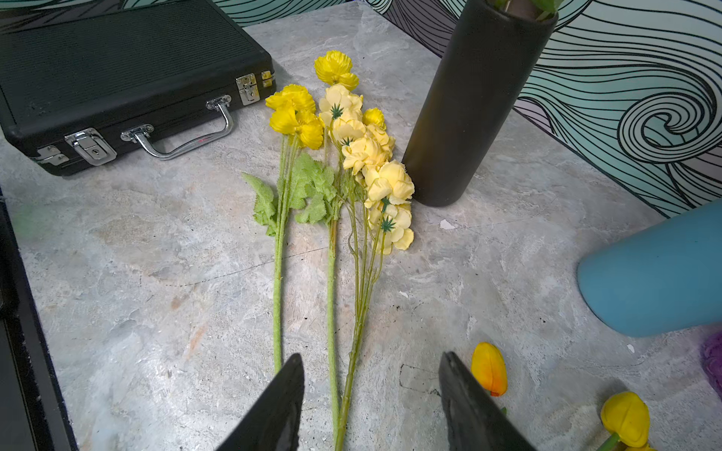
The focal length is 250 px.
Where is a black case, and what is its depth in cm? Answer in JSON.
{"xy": [119, 71], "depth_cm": 31.5}
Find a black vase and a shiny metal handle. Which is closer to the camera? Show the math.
Black vase: at (497, 43), depth ≈ 20.3 cm
Shiny metal handle: at (139, 133), depth ≈ 31.6 cm
Compare the depths: 20.3 < 31.6
Closer to the camera: black vase
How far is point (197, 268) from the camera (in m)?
0.28
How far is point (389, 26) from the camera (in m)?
0.62
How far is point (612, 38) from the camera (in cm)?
39.7
